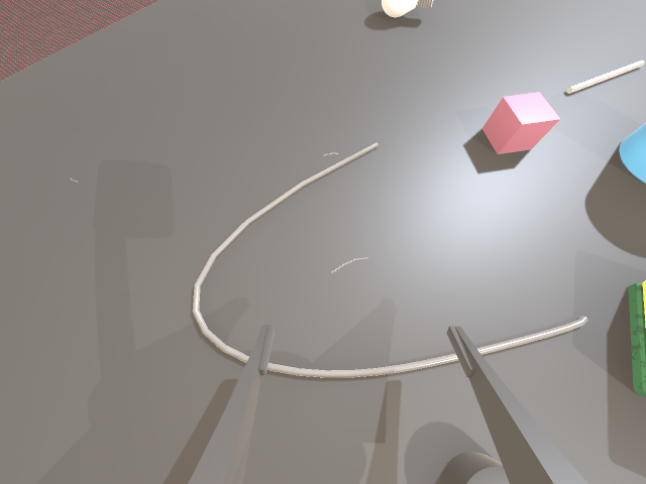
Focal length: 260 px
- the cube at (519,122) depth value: 16.2cm
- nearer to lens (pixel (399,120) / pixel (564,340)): pixel (564,340)
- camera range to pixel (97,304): 14.1cm
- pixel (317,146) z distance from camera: 18.7cm
